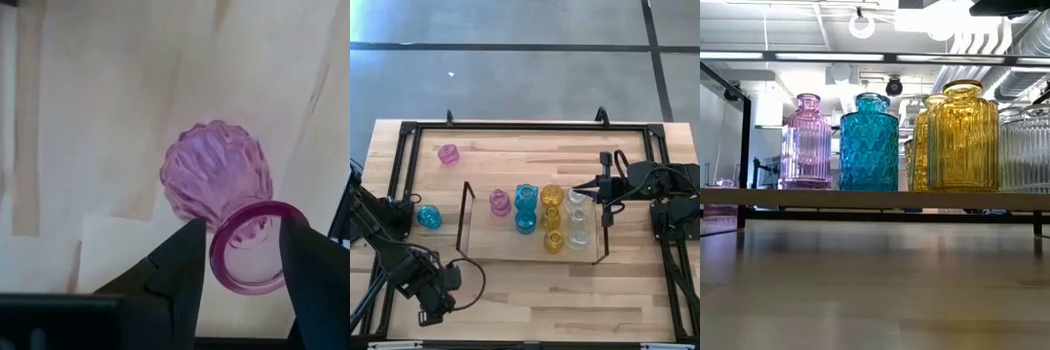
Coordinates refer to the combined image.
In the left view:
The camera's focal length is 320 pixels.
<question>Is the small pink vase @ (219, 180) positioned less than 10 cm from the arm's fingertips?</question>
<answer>yes</answer>
